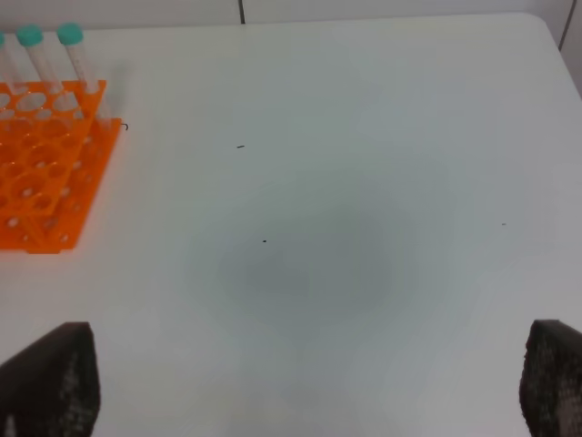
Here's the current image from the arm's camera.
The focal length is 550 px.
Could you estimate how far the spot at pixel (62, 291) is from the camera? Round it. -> About 45 cm from the camera.
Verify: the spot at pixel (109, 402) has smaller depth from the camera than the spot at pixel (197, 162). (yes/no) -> yes
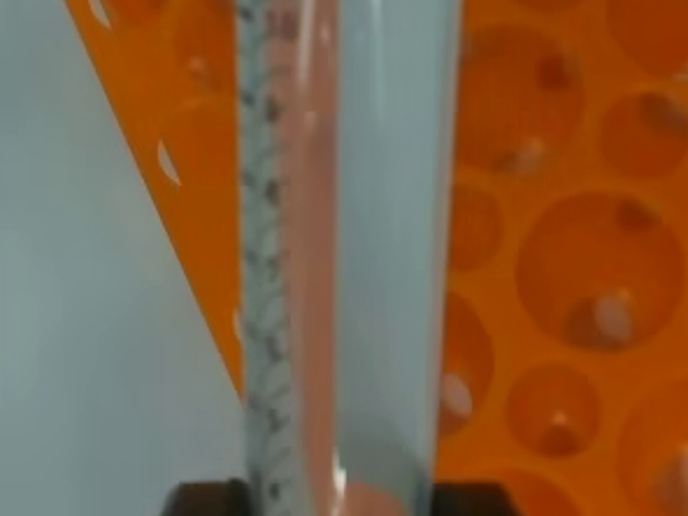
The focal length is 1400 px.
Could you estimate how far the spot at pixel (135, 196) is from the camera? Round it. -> About 32 cm from the camera.
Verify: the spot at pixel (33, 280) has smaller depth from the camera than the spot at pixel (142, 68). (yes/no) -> no
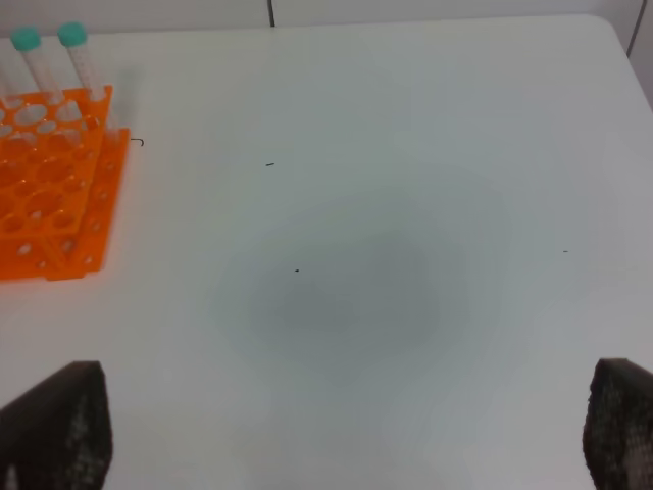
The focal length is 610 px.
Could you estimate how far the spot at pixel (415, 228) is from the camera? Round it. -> About 49 cm from the camera.
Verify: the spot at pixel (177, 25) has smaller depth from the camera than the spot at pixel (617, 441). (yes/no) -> no
